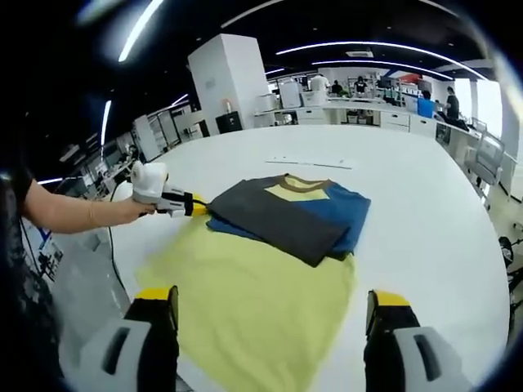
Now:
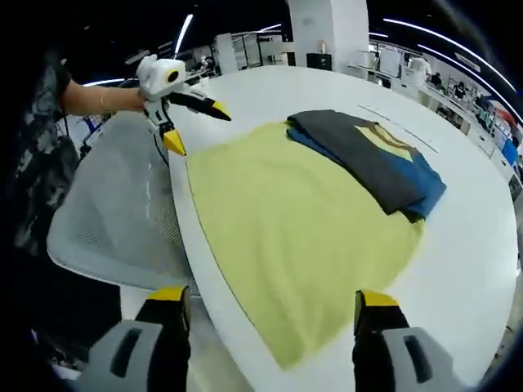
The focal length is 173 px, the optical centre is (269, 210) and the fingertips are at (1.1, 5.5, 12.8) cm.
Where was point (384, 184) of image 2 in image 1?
[303, 239]
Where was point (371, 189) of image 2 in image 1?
[291, 251]
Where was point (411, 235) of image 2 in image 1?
[345, 273]
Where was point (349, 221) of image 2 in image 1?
[280, 292]
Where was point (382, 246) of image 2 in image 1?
[318, 299]
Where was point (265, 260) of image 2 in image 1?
[225, 349]
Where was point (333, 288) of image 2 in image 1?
[288, 352]
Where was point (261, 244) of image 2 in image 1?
[218, 338]
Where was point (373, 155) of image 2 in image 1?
[287, 213]
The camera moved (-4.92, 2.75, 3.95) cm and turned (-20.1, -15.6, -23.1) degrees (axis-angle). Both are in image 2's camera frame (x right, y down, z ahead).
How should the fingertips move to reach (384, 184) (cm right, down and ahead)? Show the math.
Match in image 1: (303, 239)
Lens distortion: too large to triangulate
Depth by eye ≈ 21.6 cm
Right of the camera ≈ 17.2 cm
Down from the camera ≈ -3.9 cm
Offset = (right, down, depth) - fingertips = (17.2, -3.9, 21.6) - (1.1, 5.5, 12.8) = (16.1, -9.4, 8.8) cm
Is that point where the fingertips would close? no
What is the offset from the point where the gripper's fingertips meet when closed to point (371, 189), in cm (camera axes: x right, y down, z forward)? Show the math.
Match in image 1: (291, 251)
Lens distortion: too large to triangulate
Depth by eye ≈ 21.6 cm
Right of the camera ≈ 14.5 cm
Down from the camera ≈ -3.1 cm
Offset = (right, down, depth) - fingertips = (14.5, -3.1, 21.6) - (1.1, 5.5, 12.8) = (13.4, -8.6, 8.8) cm
Is that point where the fingertips would close? no
